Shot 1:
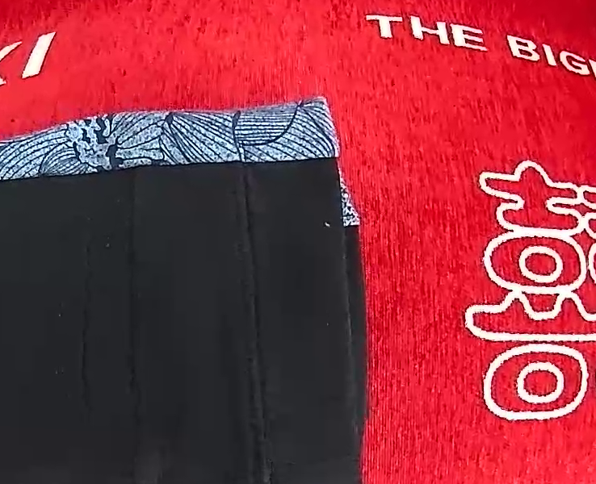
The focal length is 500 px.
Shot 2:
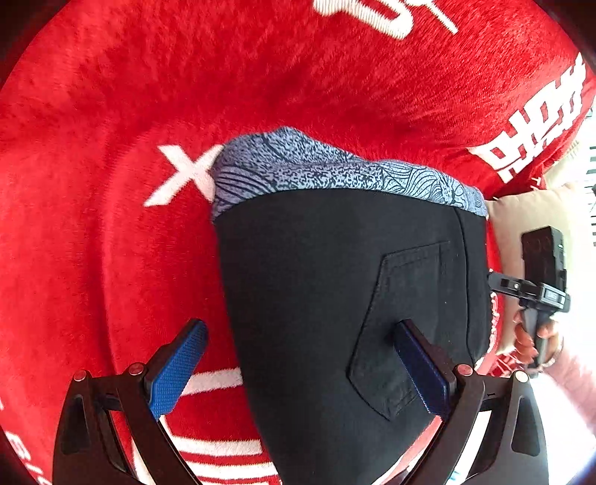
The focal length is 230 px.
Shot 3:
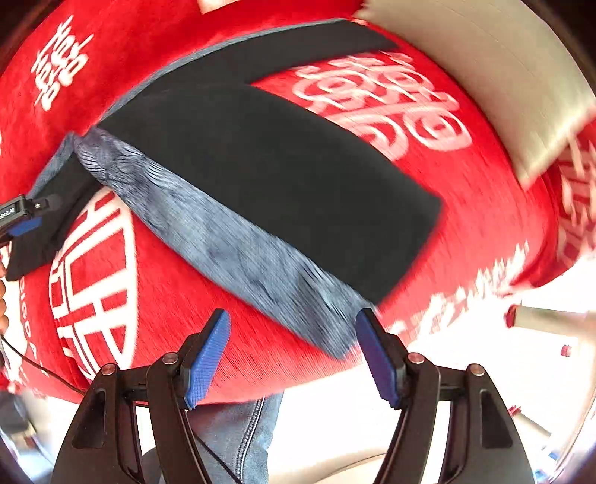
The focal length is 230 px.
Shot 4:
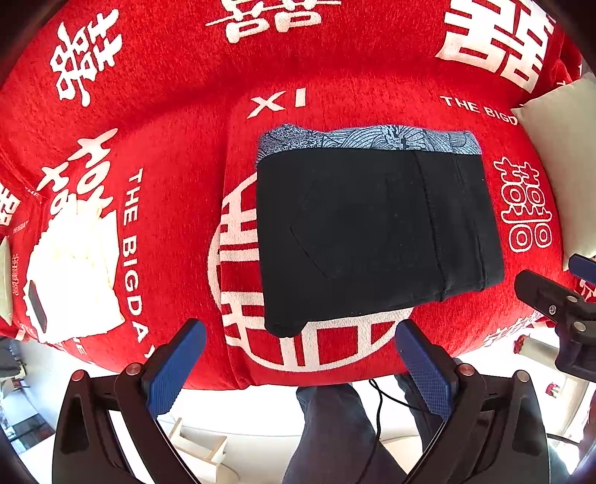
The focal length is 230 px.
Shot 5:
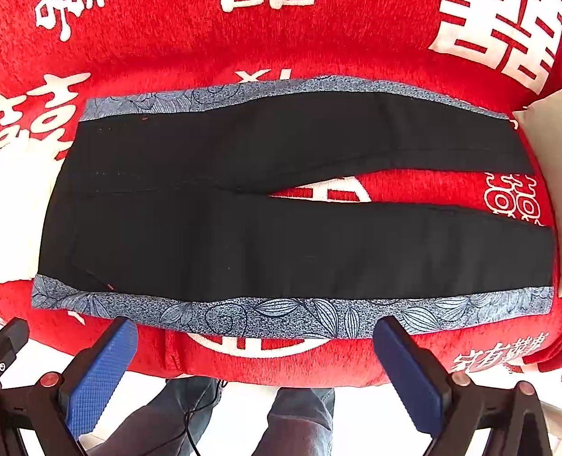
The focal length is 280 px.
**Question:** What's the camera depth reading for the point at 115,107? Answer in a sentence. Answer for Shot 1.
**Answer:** The depth is 331 mm.

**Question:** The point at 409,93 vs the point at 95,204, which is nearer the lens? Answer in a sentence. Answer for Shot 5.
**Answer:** The closer one is the point at 95,204.

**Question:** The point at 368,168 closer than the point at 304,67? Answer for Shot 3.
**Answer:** Yes

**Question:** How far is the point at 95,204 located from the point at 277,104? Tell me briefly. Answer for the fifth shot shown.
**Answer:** ~302 mm

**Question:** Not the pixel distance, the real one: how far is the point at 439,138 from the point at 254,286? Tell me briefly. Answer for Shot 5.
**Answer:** roughly 355 mm

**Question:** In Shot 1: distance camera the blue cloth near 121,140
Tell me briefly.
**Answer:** Approximately 239 mm.

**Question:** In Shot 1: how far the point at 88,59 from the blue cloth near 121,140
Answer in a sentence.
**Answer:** It's about 164 mm.

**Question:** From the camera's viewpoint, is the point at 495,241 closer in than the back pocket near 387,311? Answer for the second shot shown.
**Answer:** No

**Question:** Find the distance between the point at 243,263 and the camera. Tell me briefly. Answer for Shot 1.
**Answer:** Close to 223 mm.

